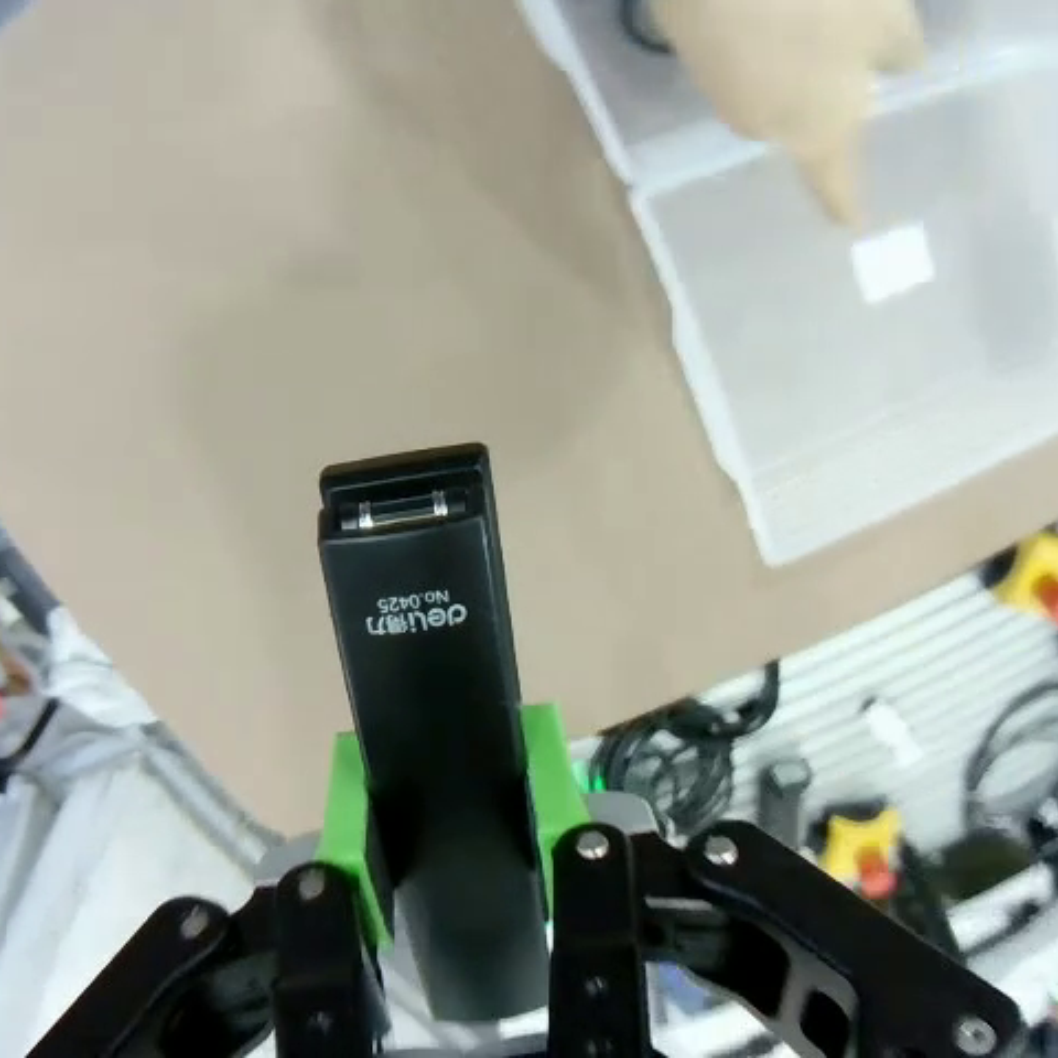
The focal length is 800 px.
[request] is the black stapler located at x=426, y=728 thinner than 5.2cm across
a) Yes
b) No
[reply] a
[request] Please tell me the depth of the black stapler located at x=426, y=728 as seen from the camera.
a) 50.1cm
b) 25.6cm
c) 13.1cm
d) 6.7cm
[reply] c
